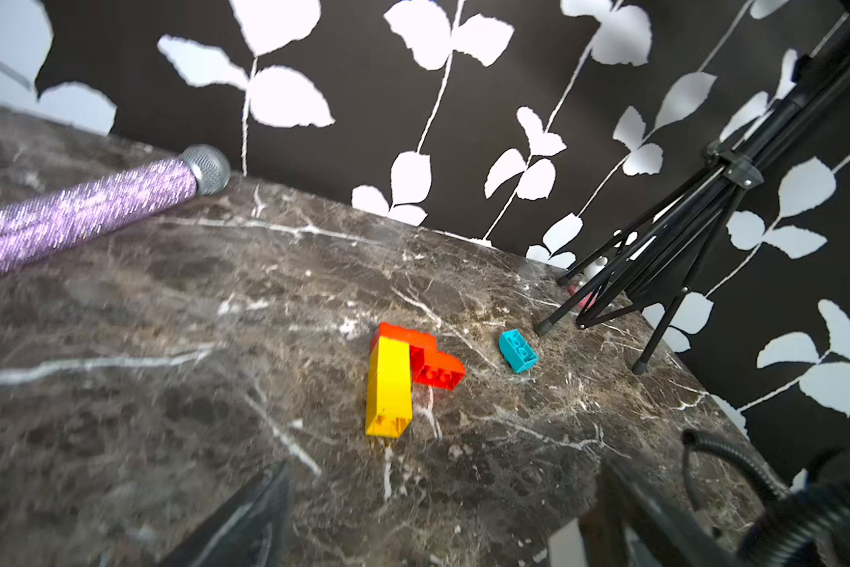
> Of the two ends of the x-interval covering the yellow brick at 391,373 and the microphone, which, right or left, is set by the yellow brick at 391,373?
Right
> A mislabeled point sits on the yellow brick at 391,373 although it was supposed to mark the microphone. Is the mistake an offset to the right or left?
Right
> If this photo were turned upside down, which would then appear higher in it: the yellow brick at 391,373 or the microphone?
The yellow brick
